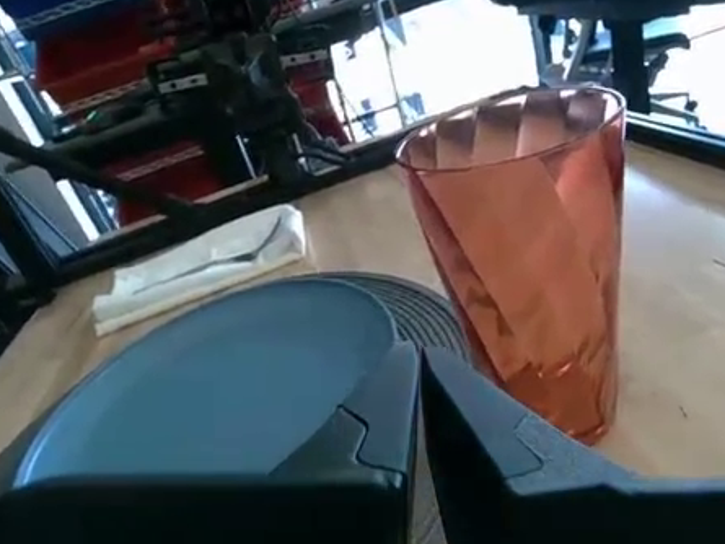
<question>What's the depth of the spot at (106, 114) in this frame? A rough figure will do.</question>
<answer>roughly 107 cm</answer>
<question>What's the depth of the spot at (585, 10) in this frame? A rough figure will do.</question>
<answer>roughly 121 cm</answer>
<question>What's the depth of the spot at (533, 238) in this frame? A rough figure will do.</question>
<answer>roughly 19 cm</answer>
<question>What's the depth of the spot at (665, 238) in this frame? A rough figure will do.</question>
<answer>roughly 38 cm</answer>
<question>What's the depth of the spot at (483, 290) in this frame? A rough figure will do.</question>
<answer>roughly 21 cm</answer>
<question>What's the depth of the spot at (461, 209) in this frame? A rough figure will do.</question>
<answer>roughly 19 cm</answer>
